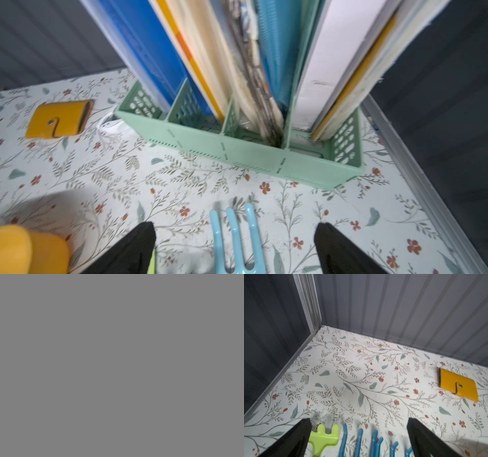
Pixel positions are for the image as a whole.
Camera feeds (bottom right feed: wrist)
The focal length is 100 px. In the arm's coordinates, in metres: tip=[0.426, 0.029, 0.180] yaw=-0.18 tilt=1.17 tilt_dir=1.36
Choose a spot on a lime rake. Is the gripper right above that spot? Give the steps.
Lime rake: at (324, 438)
Where the gripper would land: (350, 443)
Offset right in the picture ≈ -0.057 m
Offset up in the picture ≈ 0.005 m
Picture right, in the arm's axes = (cos(yaw), sin(yaw)) = (cos(-0.18), sin(-0.18)) = (0.984, -0.179)
Picture up, in the arm's axes = (-sin(yaw), cos(yaw)) = (0.179, 0.984)
Move = offset right × picture right + offset up × picture up = -0.057 × (0.984, -0.179) + 0.005 × (0.179, 0.984) = (-0.055, 0.015) m
Goal = tip + move = (0.426, 0.029) + (-0.055, 0.015) = (0.371, 0.044) m
Distance to move = √((-0.055)² + 0.015²) = 0.057 m
Lined up (within 0.02 m)? 0.057 ≥ 0.02, so no
